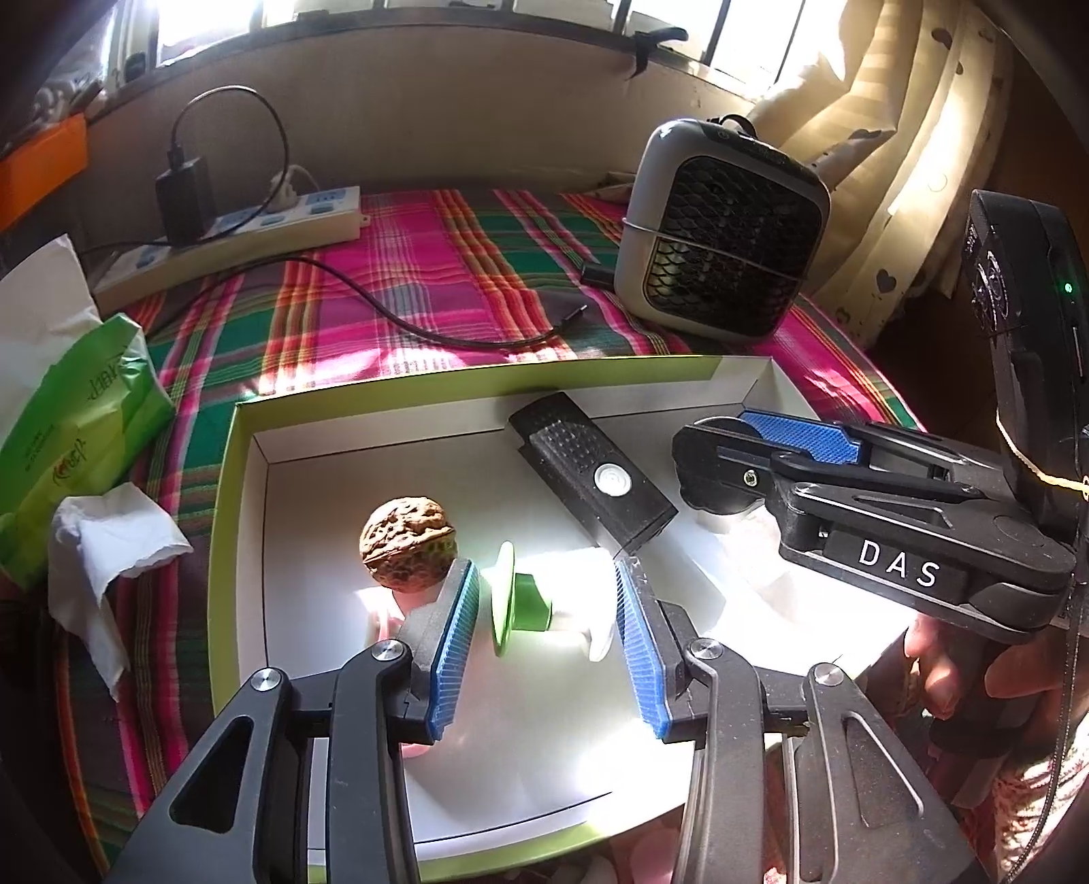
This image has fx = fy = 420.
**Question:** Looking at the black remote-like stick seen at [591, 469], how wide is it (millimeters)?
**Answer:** My estimate is 28 mm.

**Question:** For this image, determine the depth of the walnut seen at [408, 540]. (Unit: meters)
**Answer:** About 0.113 m.

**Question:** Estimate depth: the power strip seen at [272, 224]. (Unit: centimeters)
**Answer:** It's about 22.6 cm away.

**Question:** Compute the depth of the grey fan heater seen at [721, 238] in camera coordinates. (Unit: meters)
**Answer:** Somewhere near 0.189 m.

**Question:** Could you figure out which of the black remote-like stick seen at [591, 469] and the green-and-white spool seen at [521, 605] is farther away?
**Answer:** The black remote-like stick is deeper.

